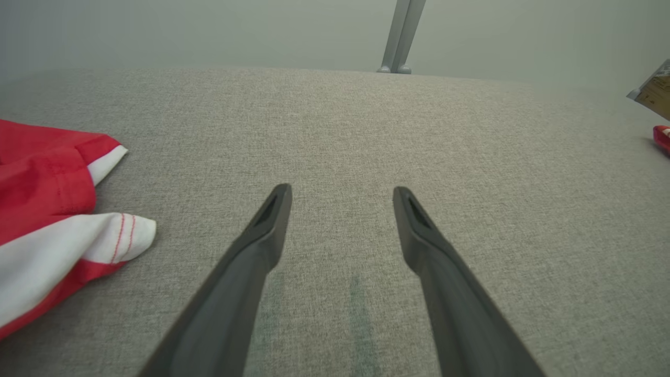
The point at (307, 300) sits 14.1 cm from the camera.
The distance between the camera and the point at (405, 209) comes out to 9.3 cm.
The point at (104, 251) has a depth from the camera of 12.5 cm.
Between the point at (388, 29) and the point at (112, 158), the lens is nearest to the point at (112, 158).
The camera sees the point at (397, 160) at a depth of 21.9 cm.
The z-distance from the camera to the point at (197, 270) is 14.3 cm.
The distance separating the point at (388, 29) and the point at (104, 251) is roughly 61.5 cm.
